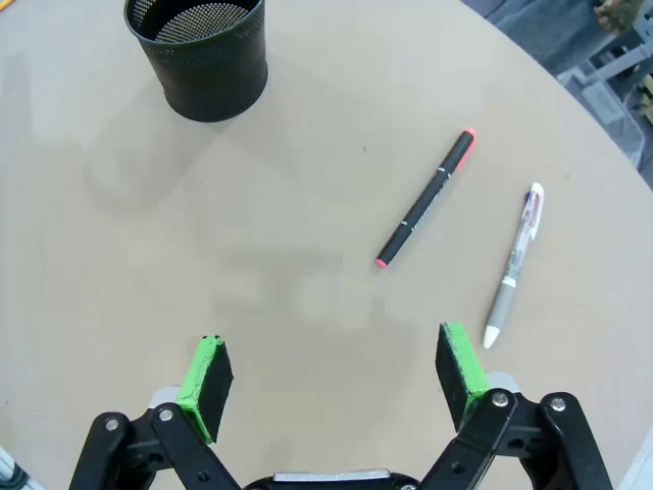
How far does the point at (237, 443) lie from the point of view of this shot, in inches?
about 9.1 in
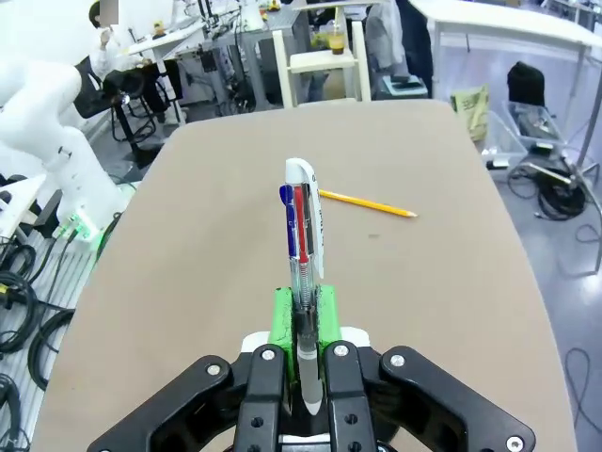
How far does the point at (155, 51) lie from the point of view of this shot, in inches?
about 75.1 in
